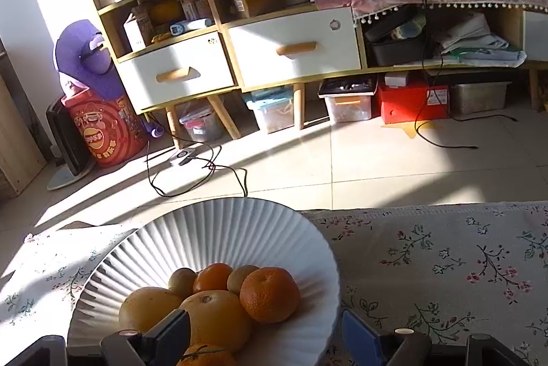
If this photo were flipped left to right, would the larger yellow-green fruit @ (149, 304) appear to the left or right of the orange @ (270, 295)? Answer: Right
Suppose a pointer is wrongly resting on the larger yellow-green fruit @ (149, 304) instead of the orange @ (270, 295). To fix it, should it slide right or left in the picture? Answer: Right
